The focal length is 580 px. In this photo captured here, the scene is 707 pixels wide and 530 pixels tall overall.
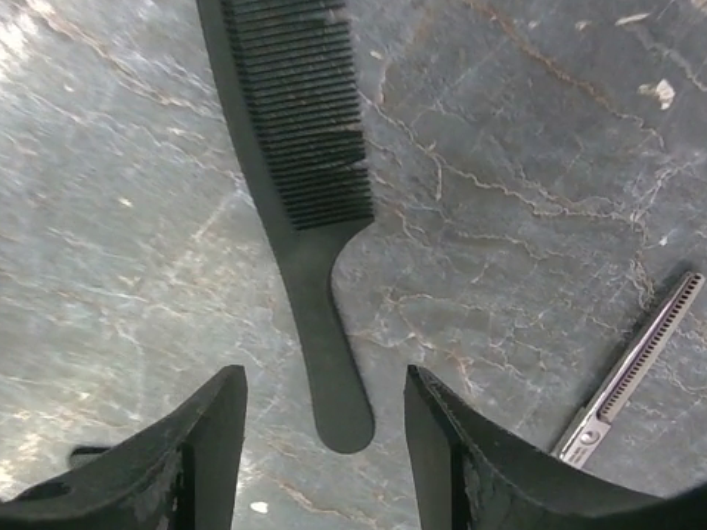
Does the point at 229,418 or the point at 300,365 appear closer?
the point at 229,418

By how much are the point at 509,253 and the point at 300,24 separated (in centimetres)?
9.2

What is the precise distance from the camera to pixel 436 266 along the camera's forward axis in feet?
0.607

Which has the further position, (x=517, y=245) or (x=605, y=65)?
(x=517, y=245)

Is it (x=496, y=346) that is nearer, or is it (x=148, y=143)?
(x=148, y=143)

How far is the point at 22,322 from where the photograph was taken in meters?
0.185

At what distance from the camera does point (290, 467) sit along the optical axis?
221mm

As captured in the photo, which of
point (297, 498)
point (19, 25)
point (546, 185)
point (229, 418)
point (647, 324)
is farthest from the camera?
point (297, 498)

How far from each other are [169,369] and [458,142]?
0.398 ft

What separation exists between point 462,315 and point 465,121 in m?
0.064

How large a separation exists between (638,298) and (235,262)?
0.134 metres

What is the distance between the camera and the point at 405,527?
242mm

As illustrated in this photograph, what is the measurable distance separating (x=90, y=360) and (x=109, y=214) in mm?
56

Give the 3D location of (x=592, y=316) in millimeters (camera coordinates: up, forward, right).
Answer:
(-18, 197, 81)

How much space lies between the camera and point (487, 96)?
162mm

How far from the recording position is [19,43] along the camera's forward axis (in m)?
0.148

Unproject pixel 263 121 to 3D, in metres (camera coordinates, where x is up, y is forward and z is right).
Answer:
(0.039, 0.158, -0.025)

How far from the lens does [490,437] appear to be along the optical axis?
0.316 feet

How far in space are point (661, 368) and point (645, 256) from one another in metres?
0.049

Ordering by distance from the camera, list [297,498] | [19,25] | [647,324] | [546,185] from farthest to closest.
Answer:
[297,498]
[647,324]
[546,185]
[19,25]

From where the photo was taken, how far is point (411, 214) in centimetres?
17.6

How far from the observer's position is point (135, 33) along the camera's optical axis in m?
0.149

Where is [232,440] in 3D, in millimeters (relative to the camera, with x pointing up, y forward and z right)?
(-40, 128, -28)
